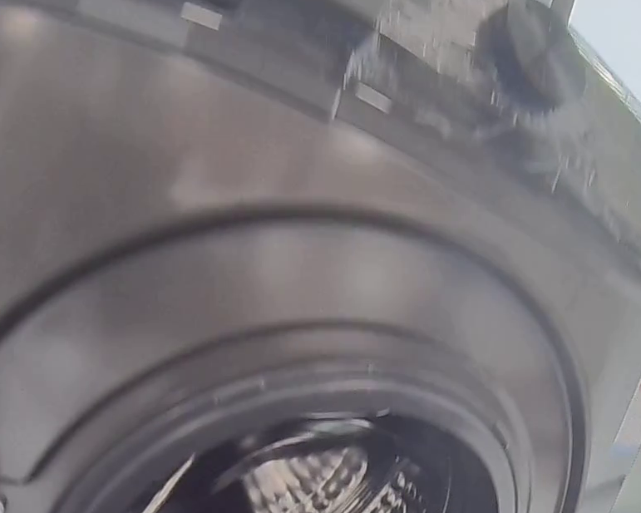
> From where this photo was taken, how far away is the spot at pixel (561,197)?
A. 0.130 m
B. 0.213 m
B
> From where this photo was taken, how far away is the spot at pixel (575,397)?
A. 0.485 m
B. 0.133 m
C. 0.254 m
C
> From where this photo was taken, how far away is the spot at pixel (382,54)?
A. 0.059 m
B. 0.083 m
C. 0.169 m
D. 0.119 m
C
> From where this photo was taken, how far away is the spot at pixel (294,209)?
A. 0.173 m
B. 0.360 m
A
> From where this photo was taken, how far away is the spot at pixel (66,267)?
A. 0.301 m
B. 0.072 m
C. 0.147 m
C
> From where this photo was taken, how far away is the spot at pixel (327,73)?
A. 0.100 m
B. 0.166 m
B
